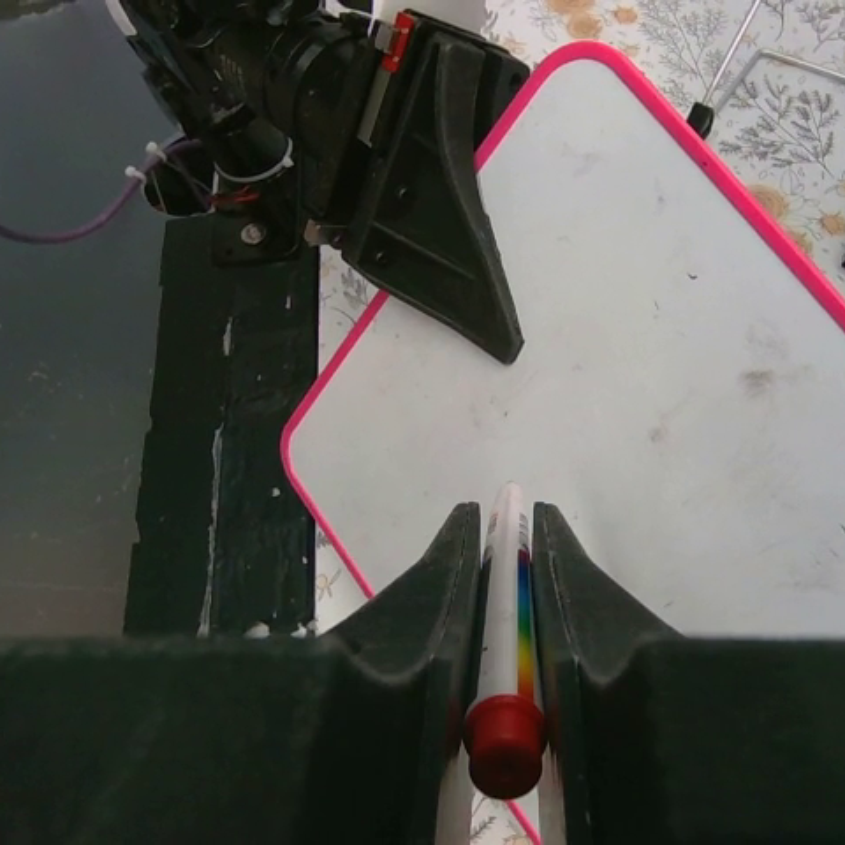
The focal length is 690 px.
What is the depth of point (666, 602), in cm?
26.5
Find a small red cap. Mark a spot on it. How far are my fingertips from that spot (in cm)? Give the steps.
Where the fingertips would meet: at (509, 519), depth ≈ 14.9 cm
Small red cap: at (506, 740), depth ≈ 8.0 cm
Forward = object depth − fingertip depth = 8.0 − 14.9 = -6.9 cm
Right of the fingertips ≈ 0.0 cm
Down from the fingertips ≈ 1.7 cm
Total distance = √(forward² + right² + down²) = √((-6.9)² + 0.0² + 1.7²) = 7.1 cm
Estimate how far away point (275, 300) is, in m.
0.521
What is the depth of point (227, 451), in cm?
47.3
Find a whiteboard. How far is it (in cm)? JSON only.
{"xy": [729, 439], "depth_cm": 24.5}
